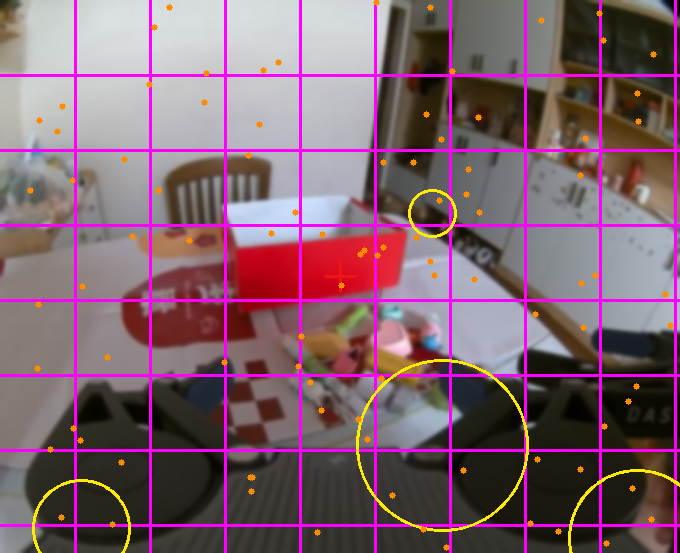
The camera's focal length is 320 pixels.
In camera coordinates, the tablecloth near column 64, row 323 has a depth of 383 mm.
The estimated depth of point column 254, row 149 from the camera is 1260 mm.
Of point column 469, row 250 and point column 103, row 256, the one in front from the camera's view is point column 103, row 256.
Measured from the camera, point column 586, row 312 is 1593 mm away.
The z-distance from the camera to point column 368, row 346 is 435 mm.
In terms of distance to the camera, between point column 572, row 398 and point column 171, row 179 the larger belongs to point column 171, row 179.
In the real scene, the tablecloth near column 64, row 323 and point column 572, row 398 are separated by 611 mm, point to point.
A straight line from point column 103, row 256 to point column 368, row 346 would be 577 mm long.
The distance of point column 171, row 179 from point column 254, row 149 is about 387 mm.
